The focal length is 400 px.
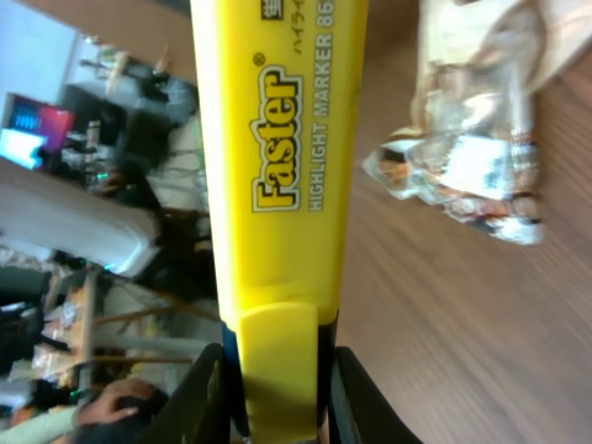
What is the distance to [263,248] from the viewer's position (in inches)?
2.88

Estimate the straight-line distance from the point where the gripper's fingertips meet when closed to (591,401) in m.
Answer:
0.23

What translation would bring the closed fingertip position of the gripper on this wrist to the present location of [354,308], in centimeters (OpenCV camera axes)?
(6.1, 5.2, 30.3)

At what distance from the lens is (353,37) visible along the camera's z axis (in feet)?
0.21

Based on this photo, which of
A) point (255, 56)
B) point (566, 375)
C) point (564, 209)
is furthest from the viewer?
point (564, 209)

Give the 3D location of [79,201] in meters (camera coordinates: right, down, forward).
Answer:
(-0.219, -0.021, 0.397)

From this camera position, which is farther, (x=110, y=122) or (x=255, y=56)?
(x=110, y=122)

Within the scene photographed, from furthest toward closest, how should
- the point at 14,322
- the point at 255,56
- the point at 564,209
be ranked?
the point at 14,322, the point at 564,209, the point at 255,56

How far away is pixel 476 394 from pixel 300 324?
0.854 feet

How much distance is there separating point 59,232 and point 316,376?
1.272 feet

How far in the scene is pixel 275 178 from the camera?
6.9 centimetres

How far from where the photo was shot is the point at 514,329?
0.28 meters

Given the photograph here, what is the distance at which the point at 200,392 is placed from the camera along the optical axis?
6.9 centimetres

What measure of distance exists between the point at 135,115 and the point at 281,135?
3770 mm

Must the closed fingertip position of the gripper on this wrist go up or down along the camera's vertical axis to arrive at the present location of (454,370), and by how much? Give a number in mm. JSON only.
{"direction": "down", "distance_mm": 77}

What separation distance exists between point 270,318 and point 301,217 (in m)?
0.02

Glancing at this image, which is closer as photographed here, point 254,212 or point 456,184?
point 254,212

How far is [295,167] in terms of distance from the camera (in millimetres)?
69

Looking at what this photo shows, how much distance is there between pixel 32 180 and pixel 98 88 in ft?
11.70

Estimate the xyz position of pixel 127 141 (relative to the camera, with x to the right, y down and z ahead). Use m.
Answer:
(-1.431, -0.686, 3.350)

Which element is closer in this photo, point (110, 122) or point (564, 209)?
point (564, 209)

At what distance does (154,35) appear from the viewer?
81.7 centimetres

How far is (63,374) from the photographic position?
130.6 cm

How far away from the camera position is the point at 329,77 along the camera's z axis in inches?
2.53

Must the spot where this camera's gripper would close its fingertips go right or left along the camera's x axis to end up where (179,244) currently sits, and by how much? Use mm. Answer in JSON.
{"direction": "left", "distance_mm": 130}

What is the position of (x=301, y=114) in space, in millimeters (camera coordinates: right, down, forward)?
(1, -18, 66)

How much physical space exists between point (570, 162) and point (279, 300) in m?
0.28
